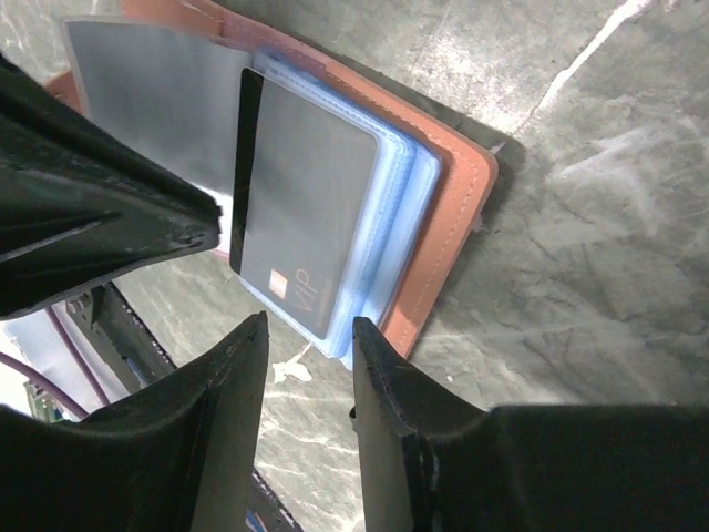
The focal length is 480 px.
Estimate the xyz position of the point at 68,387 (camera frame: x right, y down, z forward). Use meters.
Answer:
(-0.372, 0.157, 0.600)

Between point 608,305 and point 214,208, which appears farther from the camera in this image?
point 214,208

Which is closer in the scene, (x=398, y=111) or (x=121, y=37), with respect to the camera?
(x=398, y=111)

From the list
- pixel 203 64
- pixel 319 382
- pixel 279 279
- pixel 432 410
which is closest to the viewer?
pixel 432 410

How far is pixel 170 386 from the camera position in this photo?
86 millimetres

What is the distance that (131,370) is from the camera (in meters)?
0.38

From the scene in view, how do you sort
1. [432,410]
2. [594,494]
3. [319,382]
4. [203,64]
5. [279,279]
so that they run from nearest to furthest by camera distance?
[594,494]
[432,410]
[203,64]
[279,279]
[319,382]

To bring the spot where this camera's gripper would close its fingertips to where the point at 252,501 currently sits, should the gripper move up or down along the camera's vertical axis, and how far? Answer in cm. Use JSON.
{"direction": "down", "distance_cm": 15.6}

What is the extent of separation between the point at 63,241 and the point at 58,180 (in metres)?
0.03

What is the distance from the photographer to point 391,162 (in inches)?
5.08

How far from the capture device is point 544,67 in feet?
0.35

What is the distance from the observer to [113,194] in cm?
14.0

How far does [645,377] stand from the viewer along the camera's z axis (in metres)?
0.12

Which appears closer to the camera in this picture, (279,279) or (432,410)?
(432,410)

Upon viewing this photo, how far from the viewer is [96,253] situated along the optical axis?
0.16 m

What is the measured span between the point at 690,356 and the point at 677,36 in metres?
0.07

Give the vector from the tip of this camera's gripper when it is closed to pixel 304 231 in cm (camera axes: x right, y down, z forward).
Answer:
(-0.3, -3.0, 1.4)

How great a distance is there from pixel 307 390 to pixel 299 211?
107mm

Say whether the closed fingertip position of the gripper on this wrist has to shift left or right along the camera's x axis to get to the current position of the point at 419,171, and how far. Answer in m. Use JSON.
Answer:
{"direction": "right", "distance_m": 0.031}

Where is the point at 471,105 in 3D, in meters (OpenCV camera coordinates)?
(0.029, -0.040, 0.121)

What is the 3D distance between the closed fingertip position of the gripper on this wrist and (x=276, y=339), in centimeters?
8.5

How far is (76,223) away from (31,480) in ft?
0.42

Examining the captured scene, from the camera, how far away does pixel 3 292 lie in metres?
0.15

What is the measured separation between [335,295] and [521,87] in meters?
0.09

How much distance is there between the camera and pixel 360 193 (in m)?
0.14

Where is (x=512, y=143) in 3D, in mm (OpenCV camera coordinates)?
(38, -30, 119)
